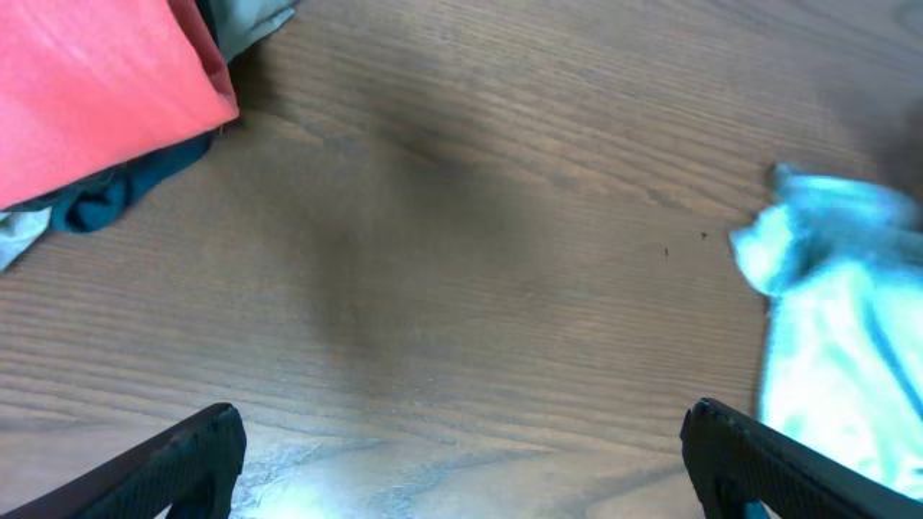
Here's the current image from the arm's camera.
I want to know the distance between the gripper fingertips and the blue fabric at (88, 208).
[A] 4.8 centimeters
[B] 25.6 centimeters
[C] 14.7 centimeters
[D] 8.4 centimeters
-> [B] 25.6 centimeters
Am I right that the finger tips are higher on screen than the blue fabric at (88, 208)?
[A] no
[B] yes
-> [A] no
